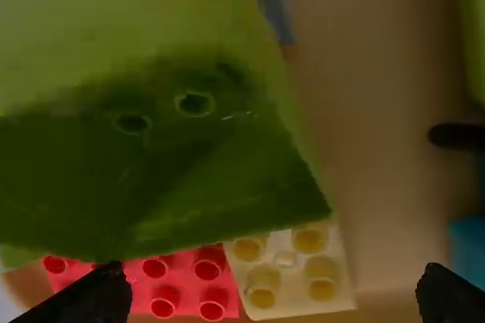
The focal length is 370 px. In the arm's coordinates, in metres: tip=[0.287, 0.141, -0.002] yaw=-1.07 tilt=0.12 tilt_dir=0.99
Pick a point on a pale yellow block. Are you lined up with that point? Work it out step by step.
Pale yellow block: pixel (289, 272)
Going straight down, the gripper lands at: (273, 261)
Error right in the picture: about 0.005 m
Error up in the picture: about -0.004 m
Picture right, in the arm's axes = (cos(yaw), sin(yaw)) = (cos(-1.07), sin(-1.07)) = (0.480, -0.877)
Picture up, in the arm's axes = (-sin(yaw), cos(yaw)) = (0.877, 0.480)
Move = error right * picture right + error up * picture up = 0.005 * (0.480, -0.877) + (-0.004) * (0.877, 0.480) = (-0.001, -0.006) m
New position = tip + move = (0.287, 0.141) + (-0.001, -0.006) = (0.286, 0.135) m
Distance to move = sqrt((-0.001)^2 + (-0.006)^2) = 0.006 m
Lined up (within 0.02 m)? 0.006 < 0.02, so yes
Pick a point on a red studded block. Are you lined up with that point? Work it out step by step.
Red studded block: pixel (179, 279)
Going straight down, the gripper lands at: (273, 261)
Error right in the picture: about -0.030 m
Error up in the picture: about -0.013 m
Picture right, in the arm's axes = (cos(yaw), sin(yaw)) = (cos(-1.07), sin(-1.07)) = (0.480, -0.877)
Picture up, in the arm's axes = (-sin(yaw), cos(yaw)) = (0.877, 0.480)
Move = error right * picture right + error up * picture up = -0.030 * (0.480, -0.877) + (-0.013) * (0.877, 0.480) = (-0.026, 0.020) m
New position = tip + move = (0.287, 0.141) + (-0.026, 0.020) = (0.261, 0.161) m
Distance to move = sqrt((-0.026)^2 + 0.020^2) = 0.033 m
Lined up (within 0.02 m)? 0.033 >= 0.02, so no
